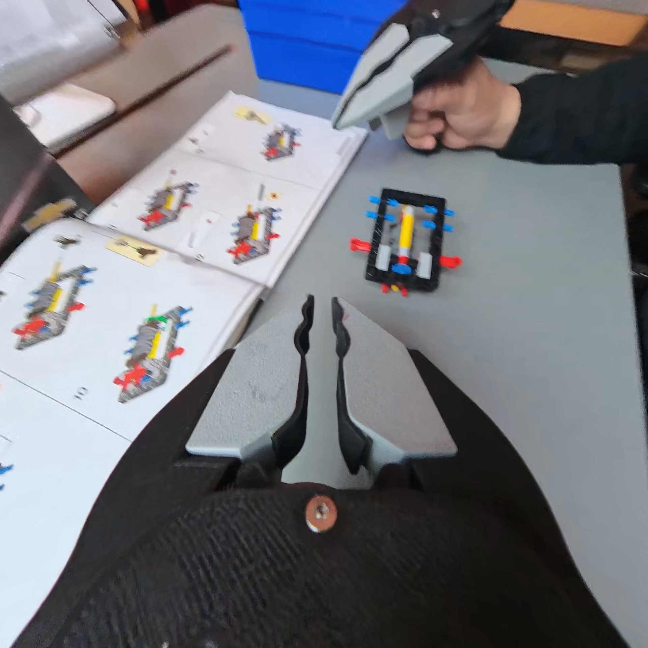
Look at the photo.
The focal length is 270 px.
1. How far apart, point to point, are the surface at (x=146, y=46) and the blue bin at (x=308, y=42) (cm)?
31.1 cm.
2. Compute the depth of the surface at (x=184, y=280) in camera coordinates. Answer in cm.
20.7 cm.
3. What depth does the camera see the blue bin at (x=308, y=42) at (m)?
0.346 m.
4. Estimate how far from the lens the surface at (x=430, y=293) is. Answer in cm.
22.9 cm.
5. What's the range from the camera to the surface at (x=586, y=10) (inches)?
15.0 in.
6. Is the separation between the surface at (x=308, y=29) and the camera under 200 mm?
No.
